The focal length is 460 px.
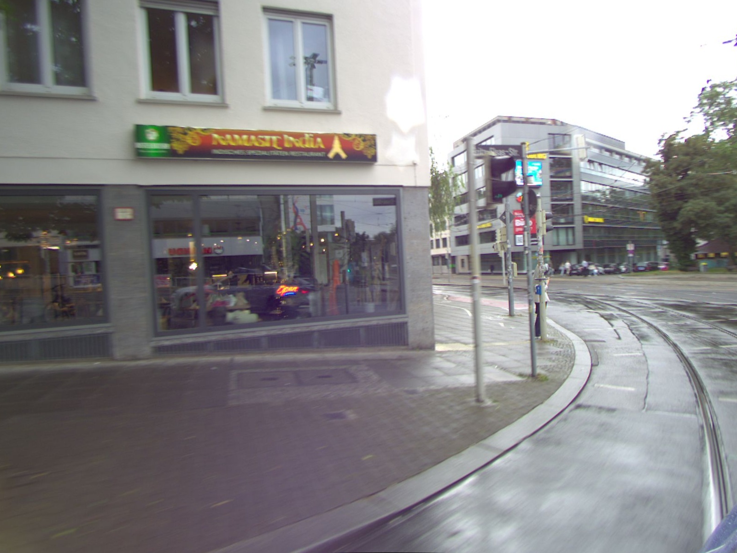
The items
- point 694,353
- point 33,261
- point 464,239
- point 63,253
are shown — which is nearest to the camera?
point 694,353

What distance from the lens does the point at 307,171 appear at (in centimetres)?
831

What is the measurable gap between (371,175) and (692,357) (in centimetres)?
658

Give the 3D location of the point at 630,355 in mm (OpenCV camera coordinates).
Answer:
(4851, 1408, 8271)

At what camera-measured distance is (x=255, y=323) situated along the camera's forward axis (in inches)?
318

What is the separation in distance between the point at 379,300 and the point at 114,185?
5.18 meters

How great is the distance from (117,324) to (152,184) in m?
2.23

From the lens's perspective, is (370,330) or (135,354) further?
(370,330)

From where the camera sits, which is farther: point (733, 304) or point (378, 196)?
point (733, 304)

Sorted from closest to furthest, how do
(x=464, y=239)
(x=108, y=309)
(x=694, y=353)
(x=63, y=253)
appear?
(x=108, y=309) < (x=694, y=353) < (x=63, y=253) < (x=464, y=239)

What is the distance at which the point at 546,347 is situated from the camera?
9.75 m

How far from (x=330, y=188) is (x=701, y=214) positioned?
4406 centimetres

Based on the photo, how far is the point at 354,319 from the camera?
28.1 feet

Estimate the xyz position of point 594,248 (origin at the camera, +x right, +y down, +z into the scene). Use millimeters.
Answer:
(34148, -4109, 67508)

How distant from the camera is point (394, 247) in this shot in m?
9.27

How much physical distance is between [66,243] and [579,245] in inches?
2399

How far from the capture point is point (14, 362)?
7.17m

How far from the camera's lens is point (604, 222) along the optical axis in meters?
64.6

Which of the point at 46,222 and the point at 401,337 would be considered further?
the point at 46,222

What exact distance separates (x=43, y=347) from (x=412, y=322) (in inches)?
239

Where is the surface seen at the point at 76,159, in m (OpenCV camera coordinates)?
(-4.54, -1.76, 7.33)

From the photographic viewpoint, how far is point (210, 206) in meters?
9.27

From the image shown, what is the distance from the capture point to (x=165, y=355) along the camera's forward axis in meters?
7.73
